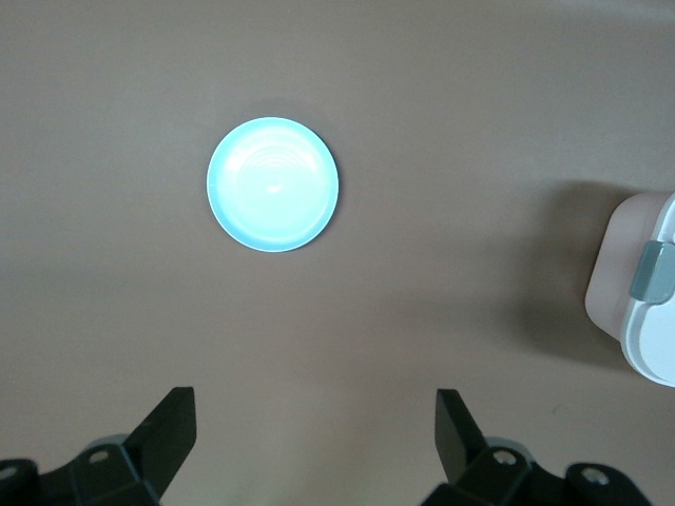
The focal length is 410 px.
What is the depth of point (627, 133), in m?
0.548
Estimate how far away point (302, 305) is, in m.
0.611
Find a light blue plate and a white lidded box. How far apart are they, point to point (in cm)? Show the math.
Light blue plate: pixel (273, 185), depth ≈ 57.8 cm
White lidded box: pixel (645, 316), depth ≈ 43.1 cm
Difference across the image ≈ 45.1 cm
Depth difference = 57.8 - 43.1 = 14.7 cm
Straight-line distance = √(difference across the image² + depth difference²) = √(45.1² + 14.7²) = 47.4 cm
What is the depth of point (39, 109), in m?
0.584
